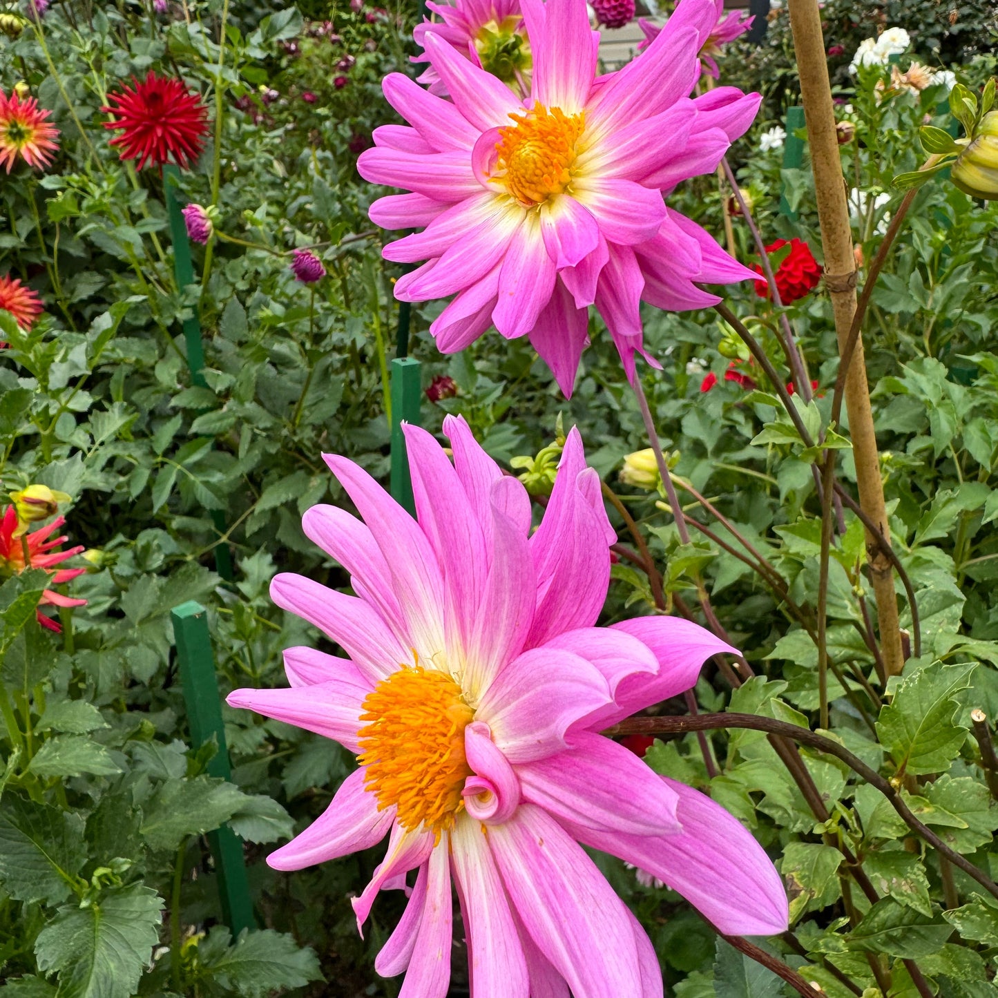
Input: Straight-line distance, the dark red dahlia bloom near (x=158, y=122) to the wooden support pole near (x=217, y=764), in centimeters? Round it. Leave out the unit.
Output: 75
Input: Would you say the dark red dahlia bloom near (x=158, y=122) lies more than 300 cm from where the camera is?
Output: no
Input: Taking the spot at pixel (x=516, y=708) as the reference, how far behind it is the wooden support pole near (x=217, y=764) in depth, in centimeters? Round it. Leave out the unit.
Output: 39
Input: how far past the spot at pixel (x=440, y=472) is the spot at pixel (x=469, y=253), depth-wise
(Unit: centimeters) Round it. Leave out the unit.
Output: 11
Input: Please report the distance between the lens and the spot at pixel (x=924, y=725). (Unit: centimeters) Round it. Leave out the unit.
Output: 68
